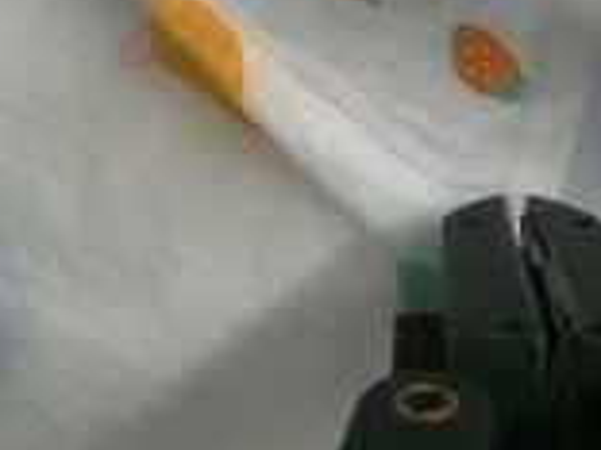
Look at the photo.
the spot at (568, 44) observed depth ... 25 cm
the spot at (599, 159) observed depth ... 23 cm
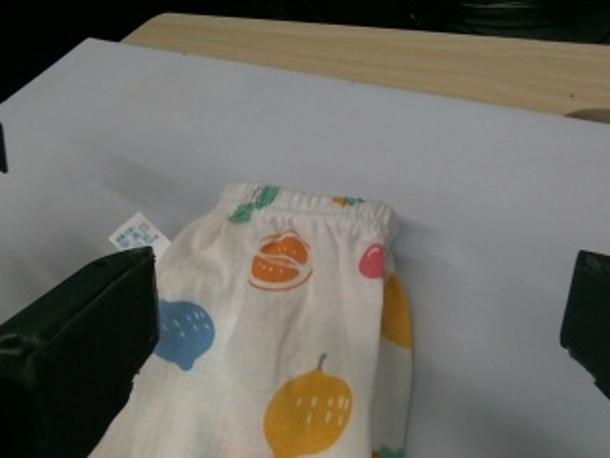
the spot at (142, 394) observed depth ... 18 cm
the spot at (431, 224) observed depth ... 19 cm
